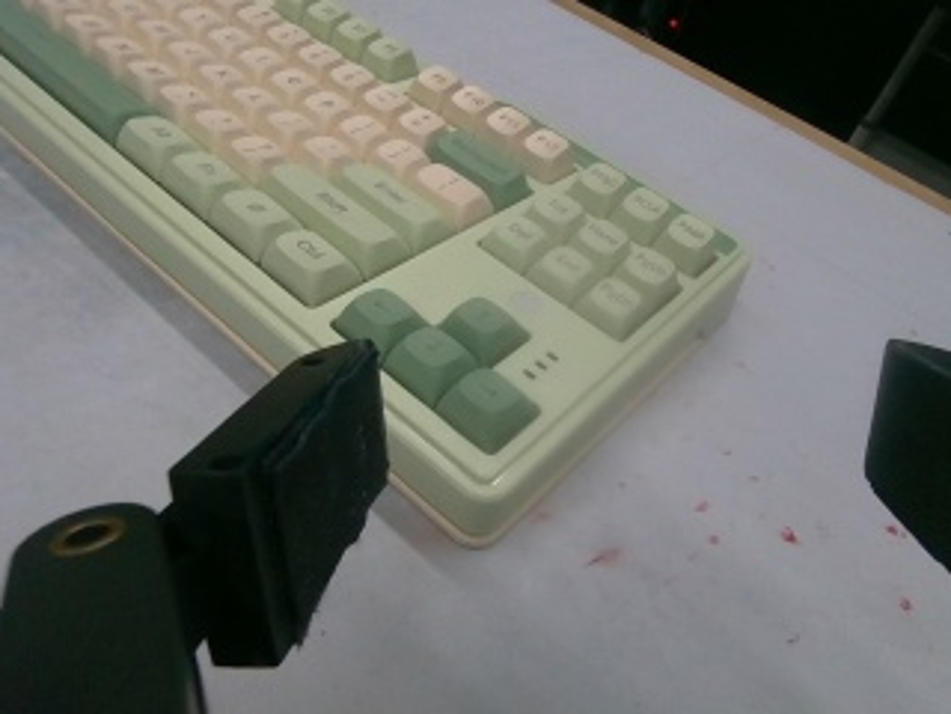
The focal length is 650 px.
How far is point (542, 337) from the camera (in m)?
0.186
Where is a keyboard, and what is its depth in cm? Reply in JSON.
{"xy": [355, 200], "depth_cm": 20.4}
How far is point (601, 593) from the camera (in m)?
0.162
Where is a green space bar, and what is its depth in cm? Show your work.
Location: (46, 55)
Opposite edges: (30, 79), (62, 39)
Span in the image = √((62 − 30)² + (79 − 39)²) = 51 px
Physical span ≈ 1.8 cm
Depth = focal length × physical span ÷ span in the image = 650 × 1.8 ÷ 51 = 22.9 cm
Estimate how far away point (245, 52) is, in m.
0.244
